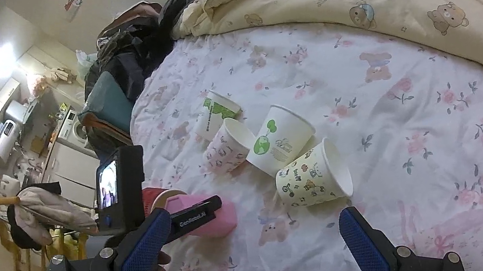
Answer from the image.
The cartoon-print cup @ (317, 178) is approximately 0.056 meters in width.
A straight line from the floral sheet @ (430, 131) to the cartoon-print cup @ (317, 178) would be 0.156 meters long.
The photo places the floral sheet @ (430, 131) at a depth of 0.177 meters.
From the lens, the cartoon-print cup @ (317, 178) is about 0.195 meters away.
